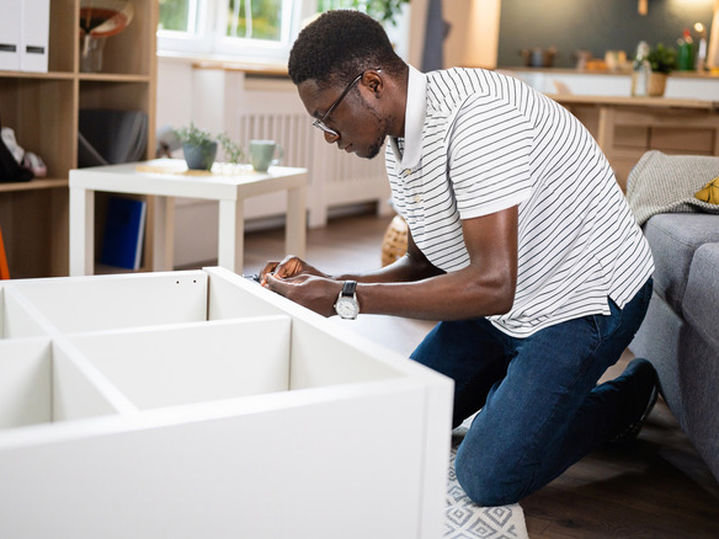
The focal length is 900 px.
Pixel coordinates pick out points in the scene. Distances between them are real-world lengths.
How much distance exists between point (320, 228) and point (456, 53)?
8.56 ft

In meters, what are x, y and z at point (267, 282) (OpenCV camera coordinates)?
(-0.15, 0.02, 1.43)

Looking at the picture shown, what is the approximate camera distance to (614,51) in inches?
302

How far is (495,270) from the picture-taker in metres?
1.43

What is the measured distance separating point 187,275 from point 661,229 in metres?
1.28

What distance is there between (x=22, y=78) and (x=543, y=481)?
7.60 feet

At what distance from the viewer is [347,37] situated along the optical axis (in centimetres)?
146

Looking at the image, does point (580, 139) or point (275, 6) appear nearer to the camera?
point (580, 139)

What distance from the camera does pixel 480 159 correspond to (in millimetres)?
1449

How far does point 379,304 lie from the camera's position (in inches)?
55.9

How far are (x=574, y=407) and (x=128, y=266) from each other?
6.68 feet

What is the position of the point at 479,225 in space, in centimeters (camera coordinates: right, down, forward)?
(19, -7, 144)

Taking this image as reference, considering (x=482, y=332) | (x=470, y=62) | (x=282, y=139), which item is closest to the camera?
(x=482, y=332)

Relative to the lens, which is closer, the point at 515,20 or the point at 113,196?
the point at 113,196

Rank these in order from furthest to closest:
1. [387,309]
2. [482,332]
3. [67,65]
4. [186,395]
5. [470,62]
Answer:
1. [470,62]
2. [67,65]
3. [482,332]
4. [387,309]
5. [186,395]

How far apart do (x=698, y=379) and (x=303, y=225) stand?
172 cm

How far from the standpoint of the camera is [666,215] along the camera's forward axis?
7.51 ft

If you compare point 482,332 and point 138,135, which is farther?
point 138,135

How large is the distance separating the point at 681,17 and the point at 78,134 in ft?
19.4

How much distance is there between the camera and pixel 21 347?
101 cm

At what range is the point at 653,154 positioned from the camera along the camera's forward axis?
270cm

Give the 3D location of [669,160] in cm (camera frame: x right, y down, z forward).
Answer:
(89, -31, 258)

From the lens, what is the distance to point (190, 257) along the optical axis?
3964mm
